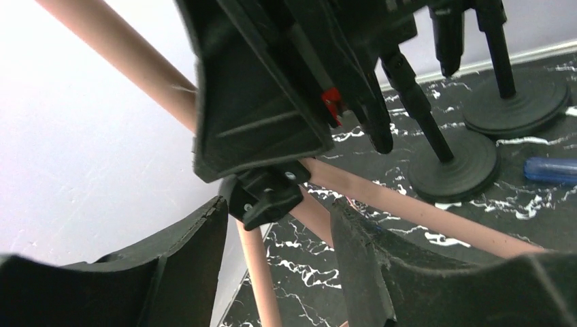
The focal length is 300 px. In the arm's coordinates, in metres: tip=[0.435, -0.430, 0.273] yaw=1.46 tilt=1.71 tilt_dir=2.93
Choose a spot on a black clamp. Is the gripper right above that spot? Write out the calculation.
Black clamp: pixel (261, 192)
Going straight down, the gripper lands at: (282, 205)
Gap right in the image: about -0.009 m
Gap up in the image: about 0.009 m
Image right, in the arm's axes = (cos(yaw), sin(yaw)) = (cos(1.46), sin(1.46)) = (0.111, 0.994)
Image up, in the arm's axes = (-sin(yaw), cos(yaw)) = (-0.994, 0.111)
Move = gap right * image right + gap up * image up = -0.009 * (0.111, 0.994) + 0.009 * (-0.994, 0.111) = (-0.010, -0.008) m
New position = tip + move = (0.435, -0.430) + (-0.010, -0.008) = (0.425, -0.438) m
Length of the move = sqrt((-0.010)^2 + (-0.008)^2) = 0.013 m
Lined up (within 0.02 m)? 0.013 < 0.02, so yes
